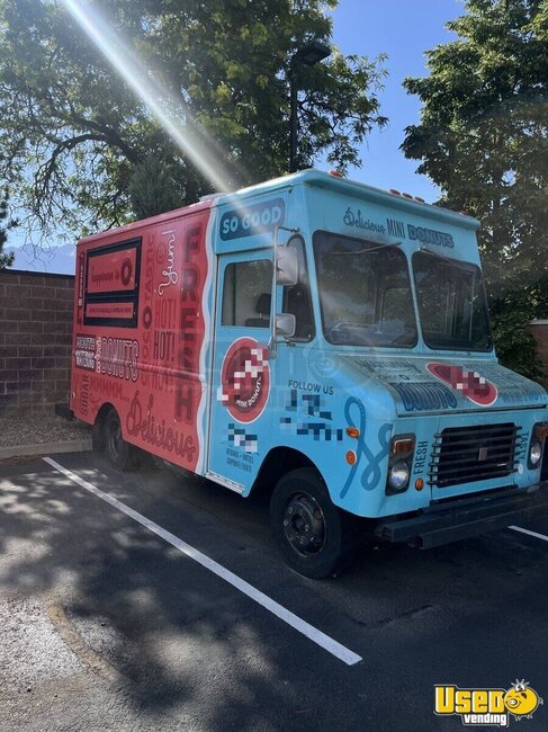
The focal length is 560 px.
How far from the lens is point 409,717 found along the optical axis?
2.80 meters

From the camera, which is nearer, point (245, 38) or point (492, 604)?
point (492, 604)

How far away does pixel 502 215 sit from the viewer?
38.7 ft

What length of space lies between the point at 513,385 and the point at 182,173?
8634 mm

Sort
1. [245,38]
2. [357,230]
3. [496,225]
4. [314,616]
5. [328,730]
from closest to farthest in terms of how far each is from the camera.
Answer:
[328,730] → [314,616] → [357,230] → [245,38] → [496,225]

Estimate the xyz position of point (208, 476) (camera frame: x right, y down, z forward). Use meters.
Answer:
(-0.60, 1.01, 5.13)

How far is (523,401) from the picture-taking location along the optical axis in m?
4.48

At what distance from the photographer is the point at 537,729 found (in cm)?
277

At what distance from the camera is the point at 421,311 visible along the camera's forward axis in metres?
4.66

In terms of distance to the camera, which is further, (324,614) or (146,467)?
(146,467)

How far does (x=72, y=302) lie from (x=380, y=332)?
273 inches

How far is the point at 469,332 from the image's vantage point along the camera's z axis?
16.6 feet

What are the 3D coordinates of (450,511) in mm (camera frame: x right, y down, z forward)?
(1248, 1030, 3973)

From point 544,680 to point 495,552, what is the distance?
1.89 meters

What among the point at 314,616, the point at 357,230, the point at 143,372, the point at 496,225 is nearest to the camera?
the point at 314,616

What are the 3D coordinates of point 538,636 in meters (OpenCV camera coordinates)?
(1.68, 1.72, 3.58)

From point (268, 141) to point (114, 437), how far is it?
289 inches

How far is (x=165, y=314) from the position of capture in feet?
19.0

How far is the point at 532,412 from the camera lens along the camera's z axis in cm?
456

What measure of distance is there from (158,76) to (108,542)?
8.46 meters

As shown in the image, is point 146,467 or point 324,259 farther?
point 146,467

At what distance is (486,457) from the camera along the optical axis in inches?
168

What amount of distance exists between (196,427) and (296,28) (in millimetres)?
8766
